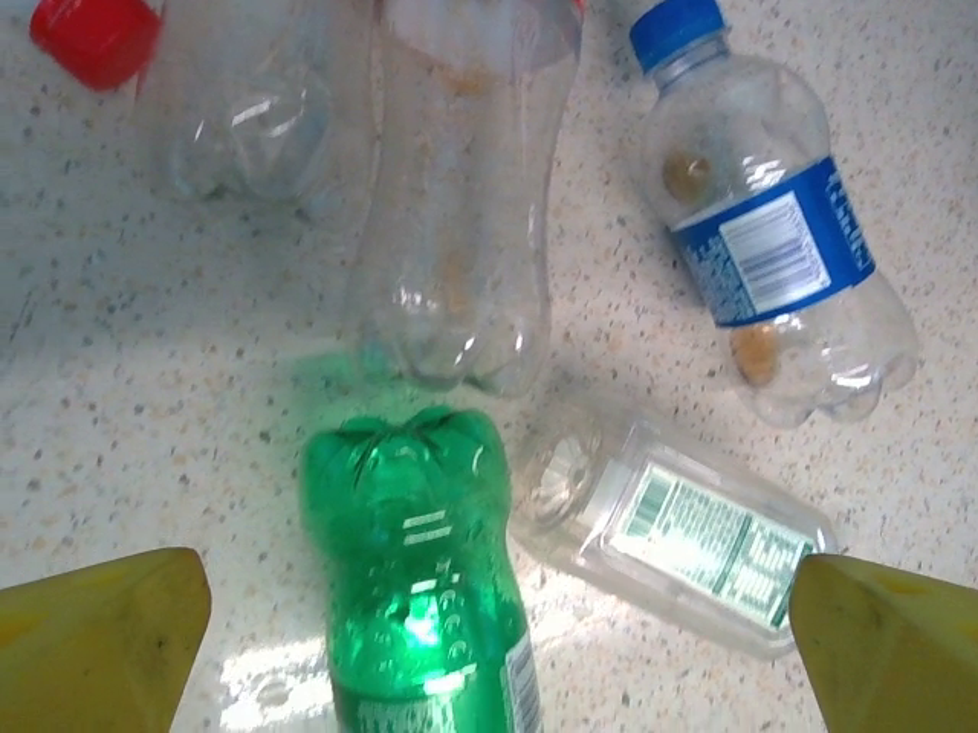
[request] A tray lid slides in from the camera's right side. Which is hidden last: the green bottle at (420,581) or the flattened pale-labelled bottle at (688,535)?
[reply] the green bottle
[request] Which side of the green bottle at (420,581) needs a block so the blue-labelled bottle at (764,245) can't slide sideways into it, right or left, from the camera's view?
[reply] right
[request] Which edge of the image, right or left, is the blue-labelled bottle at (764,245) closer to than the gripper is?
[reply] right
